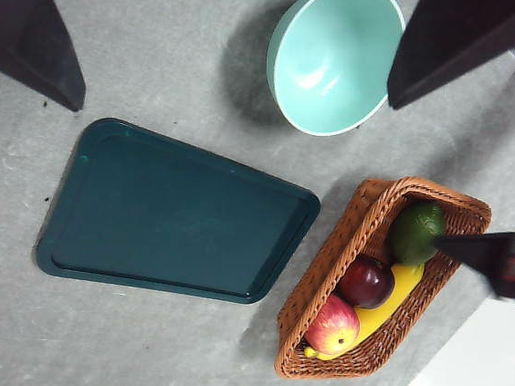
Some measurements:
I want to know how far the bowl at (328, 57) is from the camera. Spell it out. thirty-nine centimetres
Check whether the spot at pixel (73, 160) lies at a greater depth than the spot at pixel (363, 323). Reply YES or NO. NO
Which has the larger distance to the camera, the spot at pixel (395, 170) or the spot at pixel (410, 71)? the spot at pixel (395, 170)
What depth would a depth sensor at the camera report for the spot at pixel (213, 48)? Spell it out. thirty-four centimetres
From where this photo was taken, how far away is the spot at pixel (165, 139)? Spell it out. thirty-six centimetres
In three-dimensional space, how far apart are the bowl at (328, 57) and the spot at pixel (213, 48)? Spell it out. eleven centimetres
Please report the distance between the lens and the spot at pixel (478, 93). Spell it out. forty-nine centimetres
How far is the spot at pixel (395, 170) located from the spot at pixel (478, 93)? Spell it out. thirteen centimetres
